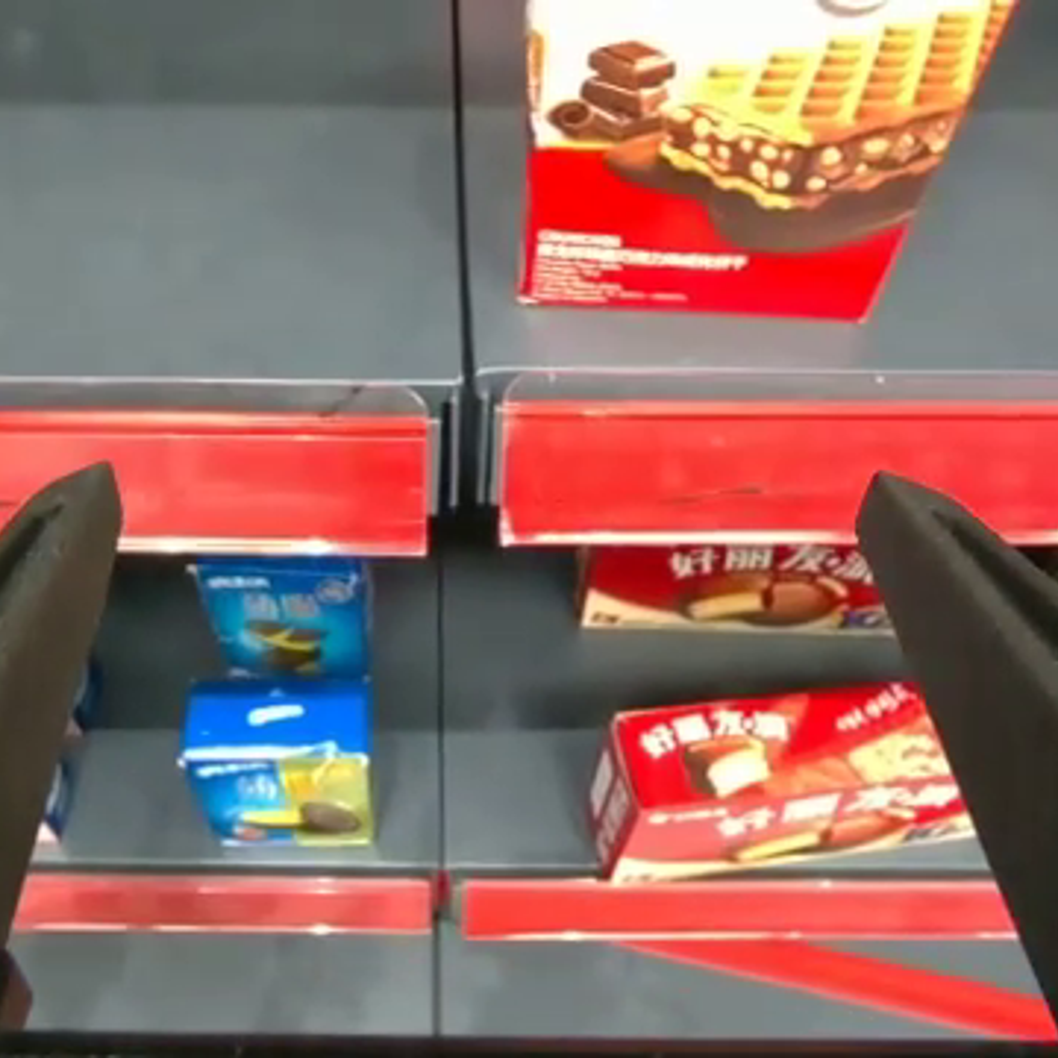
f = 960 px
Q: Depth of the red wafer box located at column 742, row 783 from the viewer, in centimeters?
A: 49
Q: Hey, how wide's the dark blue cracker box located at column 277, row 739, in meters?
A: 0.10
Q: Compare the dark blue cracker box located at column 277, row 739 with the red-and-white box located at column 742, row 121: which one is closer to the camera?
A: red-and-white box
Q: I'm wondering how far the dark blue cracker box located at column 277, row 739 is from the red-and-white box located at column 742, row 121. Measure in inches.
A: 15
